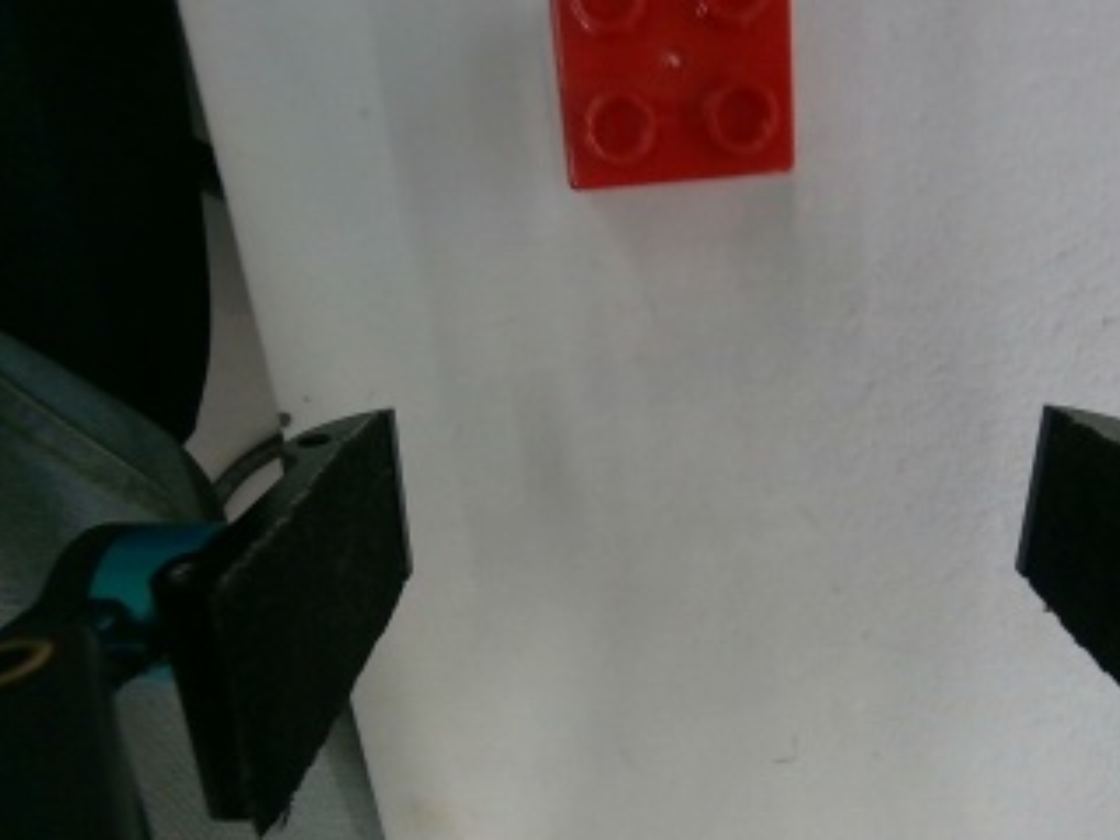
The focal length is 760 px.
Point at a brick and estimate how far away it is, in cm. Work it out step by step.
Location: (673, 85)
Edges: (561, 95), (788, 86)
Apparent size = √((788 − 561)² + (95 − 86)²) = 227 px
True size ≈ 3.0 cm
Depth = focal length × true size ÷ apparent size = 760 × 3.0 ÷ 227 = 10.0 cm
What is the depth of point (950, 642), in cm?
17.6
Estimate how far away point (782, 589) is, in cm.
16.9
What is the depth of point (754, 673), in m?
0.17
